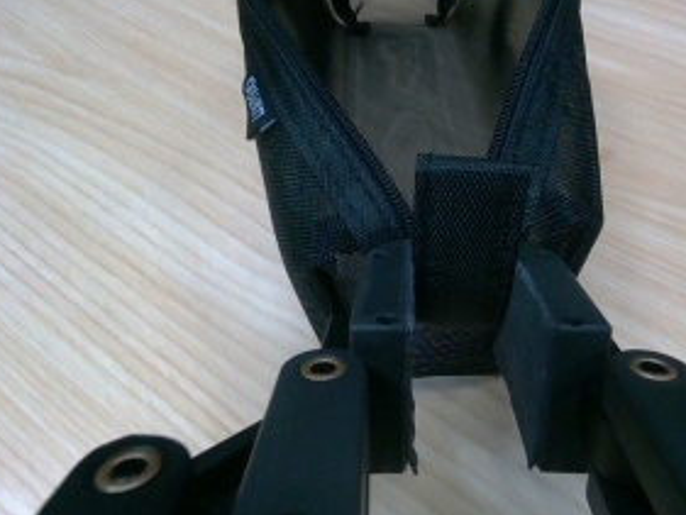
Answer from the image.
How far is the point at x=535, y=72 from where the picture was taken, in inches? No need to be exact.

Somewhere near 4 in.

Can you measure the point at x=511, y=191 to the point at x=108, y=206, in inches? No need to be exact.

Around 7 in.

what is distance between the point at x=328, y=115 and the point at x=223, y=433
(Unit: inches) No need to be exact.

~4 in

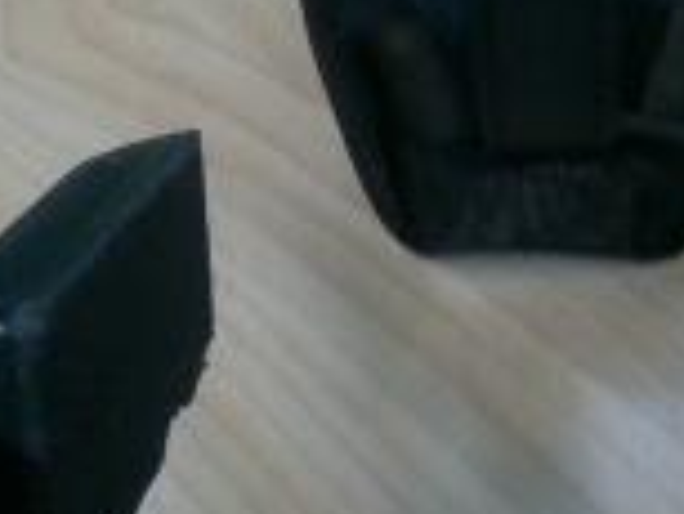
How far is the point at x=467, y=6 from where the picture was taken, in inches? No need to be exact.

Somewhere near 5 in.

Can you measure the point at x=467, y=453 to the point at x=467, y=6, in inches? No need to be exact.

Around 3 in.

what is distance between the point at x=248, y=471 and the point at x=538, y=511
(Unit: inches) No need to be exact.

~2 in

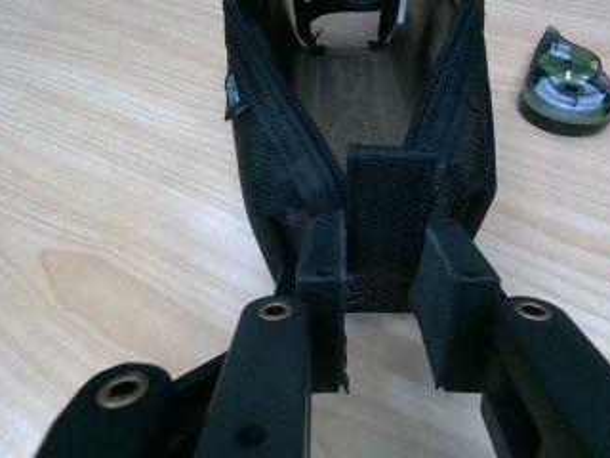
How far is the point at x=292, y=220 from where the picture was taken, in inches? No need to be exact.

Somewhere near 4 in.

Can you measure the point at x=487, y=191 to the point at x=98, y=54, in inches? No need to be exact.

Around 11 in.

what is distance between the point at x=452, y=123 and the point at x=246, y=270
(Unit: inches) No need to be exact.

~4 in

